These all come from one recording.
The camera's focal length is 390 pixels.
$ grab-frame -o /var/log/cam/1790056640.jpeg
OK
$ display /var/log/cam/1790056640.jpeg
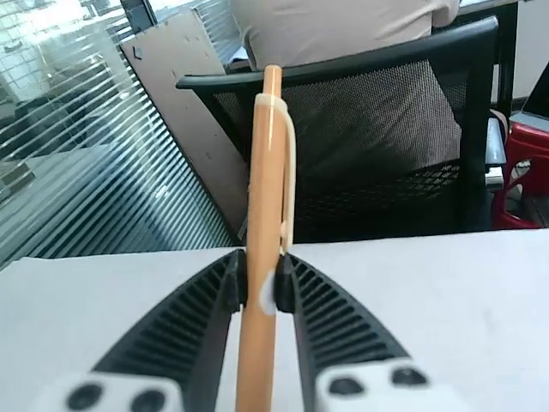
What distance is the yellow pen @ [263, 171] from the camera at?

About 129 mm

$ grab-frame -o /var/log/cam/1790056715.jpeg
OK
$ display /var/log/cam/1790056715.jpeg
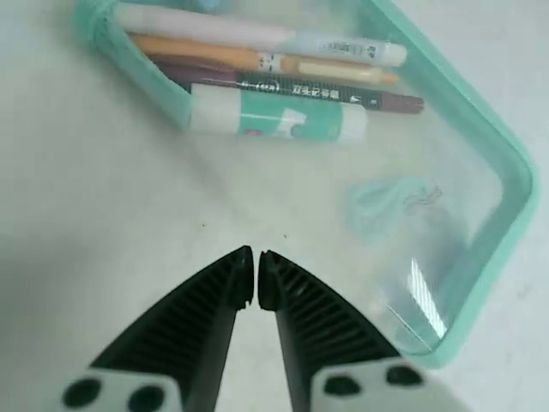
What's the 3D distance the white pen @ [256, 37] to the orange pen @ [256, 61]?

About 11 mm

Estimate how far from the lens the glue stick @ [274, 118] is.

About 184 mm

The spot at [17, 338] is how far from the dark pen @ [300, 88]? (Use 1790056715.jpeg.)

About 166 mm

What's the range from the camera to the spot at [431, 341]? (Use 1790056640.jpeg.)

About 362 mm

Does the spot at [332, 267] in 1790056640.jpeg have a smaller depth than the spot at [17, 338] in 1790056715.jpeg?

No

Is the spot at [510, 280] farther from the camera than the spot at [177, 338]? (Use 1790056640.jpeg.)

Yes

